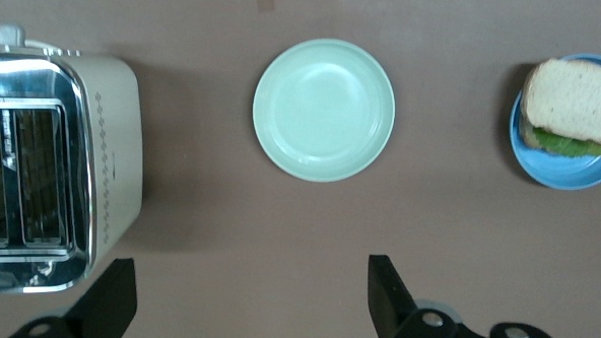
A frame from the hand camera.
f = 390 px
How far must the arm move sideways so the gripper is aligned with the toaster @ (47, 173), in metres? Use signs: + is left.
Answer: 0.238
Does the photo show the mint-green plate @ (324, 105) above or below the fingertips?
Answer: above
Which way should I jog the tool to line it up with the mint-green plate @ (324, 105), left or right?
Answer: right
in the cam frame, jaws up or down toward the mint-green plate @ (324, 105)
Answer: up
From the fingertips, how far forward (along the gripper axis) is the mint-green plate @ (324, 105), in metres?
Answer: 0.408
